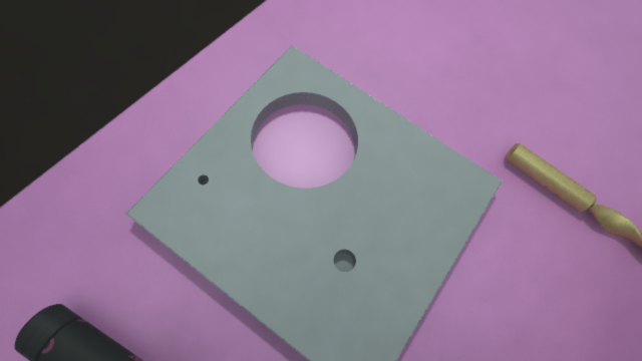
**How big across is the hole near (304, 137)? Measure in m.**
0.046

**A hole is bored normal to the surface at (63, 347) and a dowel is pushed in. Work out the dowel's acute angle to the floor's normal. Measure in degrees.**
10

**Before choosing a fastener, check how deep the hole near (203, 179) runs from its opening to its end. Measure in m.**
0.006

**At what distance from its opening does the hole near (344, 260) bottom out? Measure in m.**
0.006

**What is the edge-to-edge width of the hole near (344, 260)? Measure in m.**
0.009

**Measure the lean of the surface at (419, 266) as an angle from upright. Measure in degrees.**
90

